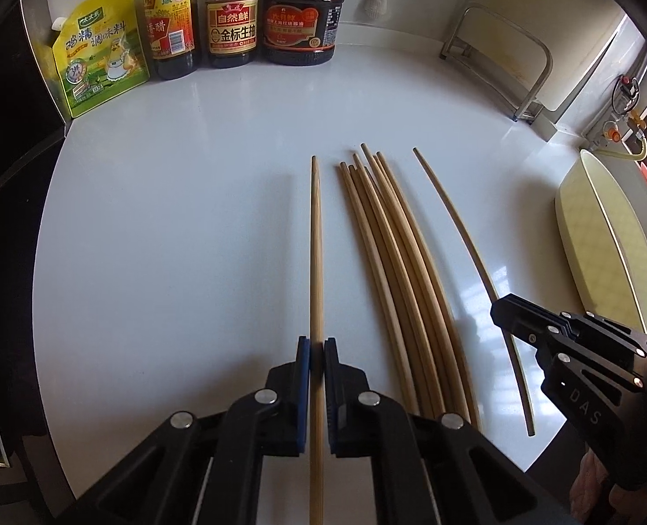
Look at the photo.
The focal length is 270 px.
Measured from the camera, the farther of the single chopstick at pixel (315, 264) and the white counter at pixel (184, 203) is the white counter.
The real-world distance between the white counter at pixel (184, 203) and the single chopstick at pixel (315, 264) is approximately 0.106 m.
As the crow flies, the spot at (445, 357) to the spot at (236, 189) is 0.177 m.
The straight-line distance between the spot at (161, 94) and the spot at (163, 299) is 0.259 m.
Of the two, the spot at (236, 189) and the spot at (462, 183), the one nearest the camera is the spot at (236, 189).
Between the spot at (161, 94) and the spot at (163, 299), the one that comes first in depth is the spot at (163, 299).
In this image, the depth of the spot at (241, 385) is roughly 0.129 m.
